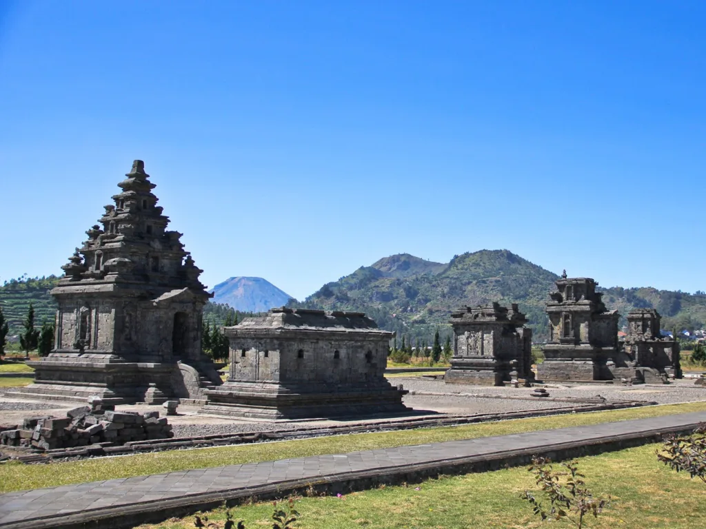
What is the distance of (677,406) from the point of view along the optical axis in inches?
1154

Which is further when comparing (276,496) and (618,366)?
(618,366)

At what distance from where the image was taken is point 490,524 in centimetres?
1041

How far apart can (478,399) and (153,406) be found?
48.5 feet

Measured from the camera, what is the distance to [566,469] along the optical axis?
14.8m

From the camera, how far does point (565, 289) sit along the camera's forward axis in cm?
5225

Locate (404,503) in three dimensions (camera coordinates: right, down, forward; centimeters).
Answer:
(77, 359, 1152)

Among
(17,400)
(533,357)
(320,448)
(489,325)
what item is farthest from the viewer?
(533,357)

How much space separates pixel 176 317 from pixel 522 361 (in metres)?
22.7

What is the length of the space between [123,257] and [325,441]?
62.5 feet

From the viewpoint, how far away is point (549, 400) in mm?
34219

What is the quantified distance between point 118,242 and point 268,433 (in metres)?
17.8

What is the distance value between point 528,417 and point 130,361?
54.8 feet

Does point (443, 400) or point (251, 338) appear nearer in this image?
point (251, 338)

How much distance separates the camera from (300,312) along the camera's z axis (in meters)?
26.2

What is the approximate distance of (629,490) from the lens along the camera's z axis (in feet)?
42.5

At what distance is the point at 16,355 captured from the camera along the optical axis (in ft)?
239

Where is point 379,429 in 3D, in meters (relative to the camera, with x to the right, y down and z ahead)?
(0.75, 4.65, 21.58)

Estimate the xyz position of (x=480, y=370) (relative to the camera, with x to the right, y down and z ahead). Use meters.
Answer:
(7.81, 6.46, 46.84)

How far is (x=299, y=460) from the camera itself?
47.1ft

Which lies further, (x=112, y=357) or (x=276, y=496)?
(x=112, y=357)

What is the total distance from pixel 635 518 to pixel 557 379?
135ft

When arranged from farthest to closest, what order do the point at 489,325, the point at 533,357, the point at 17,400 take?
the point at 533,357 → the point at 489,325 → the point at 17,400
